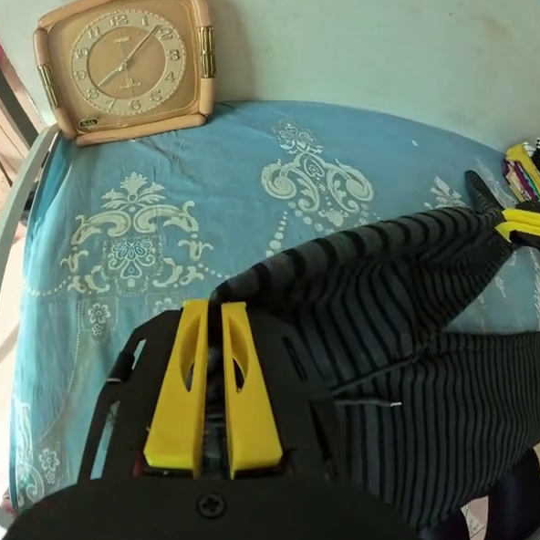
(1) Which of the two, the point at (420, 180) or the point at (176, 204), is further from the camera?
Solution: point at (420, 180)
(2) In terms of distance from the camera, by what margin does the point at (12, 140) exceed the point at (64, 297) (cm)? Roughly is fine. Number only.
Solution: 28
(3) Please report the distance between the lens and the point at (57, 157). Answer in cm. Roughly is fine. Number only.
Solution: 70
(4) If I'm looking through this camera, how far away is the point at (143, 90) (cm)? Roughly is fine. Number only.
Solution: 75
